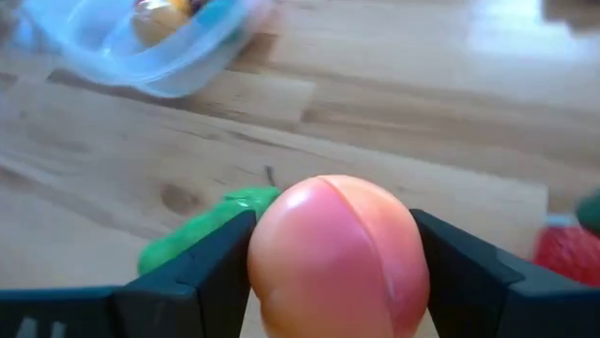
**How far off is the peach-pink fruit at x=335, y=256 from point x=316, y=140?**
Around 13.1 cm.

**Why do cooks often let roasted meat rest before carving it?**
Resting lets the juices settle back through the meat, so less runs out when it is carved.

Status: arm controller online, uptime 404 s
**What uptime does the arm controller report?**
The arm controller reports an uptime of 404 s.

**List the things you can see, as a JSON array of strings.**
["peach-like fruit", "dark gripper jaws", "bright green object", "clear plastic container", "red object", "wooden surface"]

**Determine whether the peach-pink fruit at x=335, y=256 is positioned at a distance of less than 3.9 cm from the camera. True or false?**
False

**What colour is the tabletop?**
The tabletop is a light brown wood colour.

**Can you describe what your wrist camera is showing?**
I see a wooden surface with a pinkish, peach-like fruit held between the dark jaws of my gripper. A bright green object lies just behind it, and a clear plastic container with a few items inside sits at the upper left. Part of a red object with some green near it shows at the right edge.

